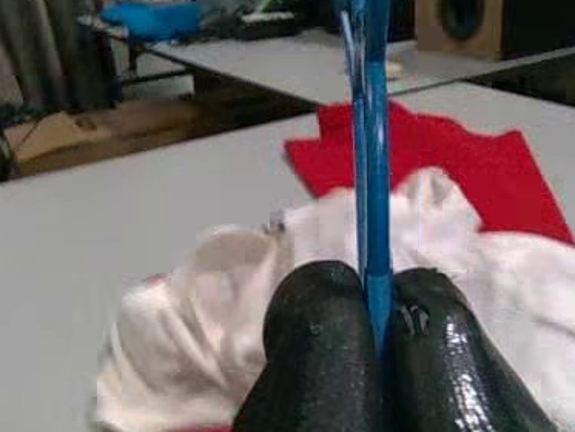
Point (x=301, y=139) nearer to the lens than point (x=364, y=358)?
no
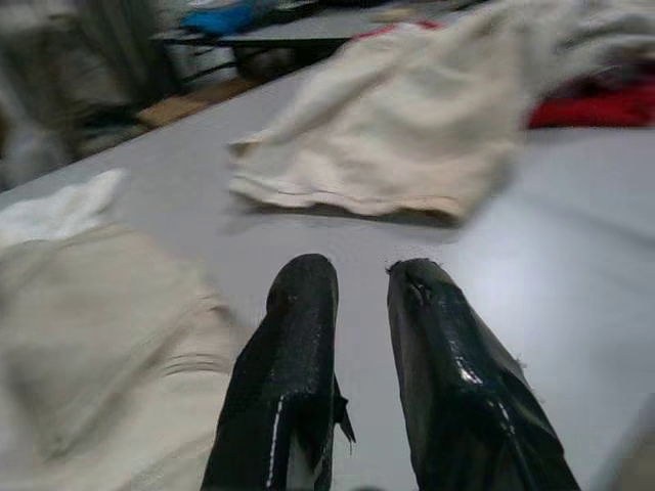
Point (x=137, y=279) nearer to the lens than point (x=522, y=211)?
yes
